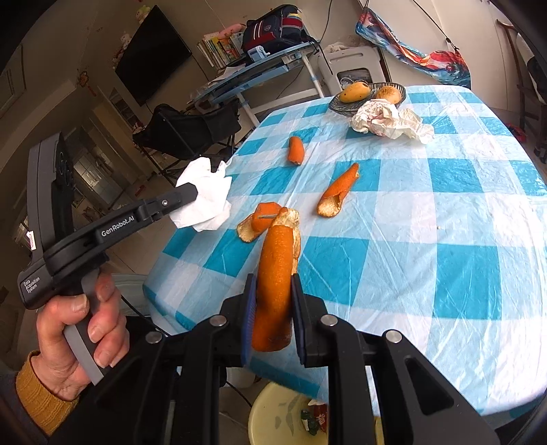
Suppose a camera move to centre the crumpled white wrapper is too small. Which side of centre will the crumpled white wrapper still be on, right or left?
Right
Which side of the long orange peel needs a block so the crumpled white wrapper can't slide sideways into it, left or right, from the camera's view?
Right
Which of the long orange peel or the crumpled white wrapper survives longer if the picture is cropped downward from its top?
The long orange peel
